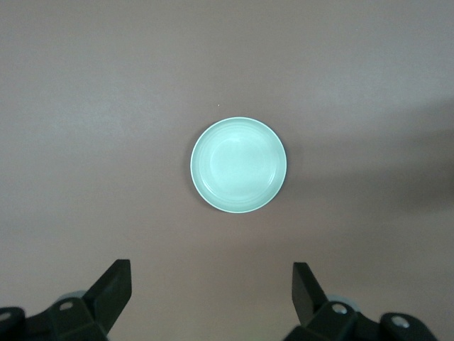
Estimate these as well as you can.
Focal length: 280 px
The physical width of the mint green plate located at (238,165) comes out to 0.179 metres.
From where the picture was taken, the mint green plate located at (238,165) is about 0.532 metres away.
